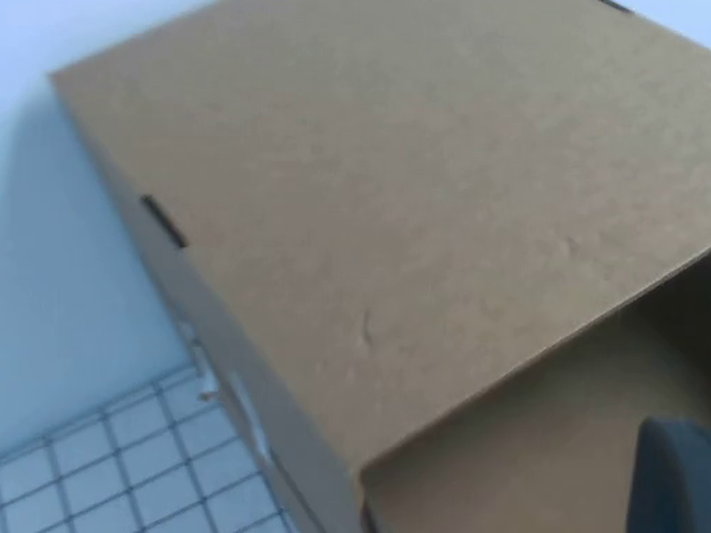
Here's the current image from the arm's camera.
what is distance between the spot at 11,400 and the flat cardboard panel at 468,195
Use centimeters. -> 42.9 centimeters
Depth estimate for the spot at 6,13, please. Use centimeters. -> 47.2 centimeters
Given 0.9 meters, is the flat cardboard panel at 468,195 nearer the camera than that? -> Yes
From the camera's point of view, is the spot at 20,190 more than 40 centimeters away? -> Yes
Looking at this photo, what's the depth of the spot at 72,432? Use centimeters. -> 68.6 centimeters
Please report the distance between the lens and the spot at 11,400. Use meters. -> 0.633 meters
